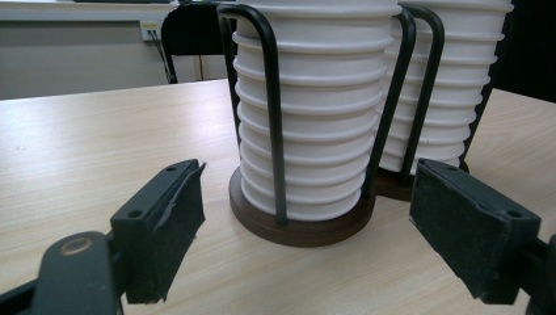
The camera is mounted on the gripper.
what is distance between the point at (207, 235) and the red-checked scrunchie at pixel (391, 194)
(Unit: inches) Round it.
This image doesn't seem to have a red-checked scrunchie in it.

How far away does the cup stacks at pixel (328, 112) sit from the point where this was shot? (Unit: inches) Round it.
The cup stacks at pixel (328, 112) lies at roughly 6 inches from the camera.

